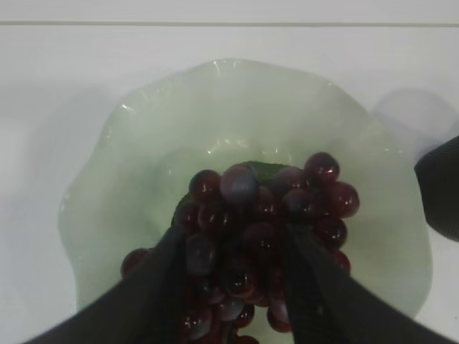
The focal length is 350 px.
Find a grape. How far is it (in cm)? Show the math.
Location: (201, 250)
Opposite edges: (201, 233), (201, 275)
Span in pixels = 275 − 233 = 42 px
Actual span ≈ 1.8 cm
Distance = focal length × actual span ÷ span in pixels = 350 × 1.8 ÷ 42 = 15.0 cm
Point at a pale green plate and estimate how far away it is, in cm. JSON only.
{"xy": [220, 114], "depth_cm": 26.3}
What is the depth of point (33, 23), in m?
0.308
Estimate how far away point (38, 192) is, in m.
0.258
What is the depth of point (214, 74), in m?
0.247
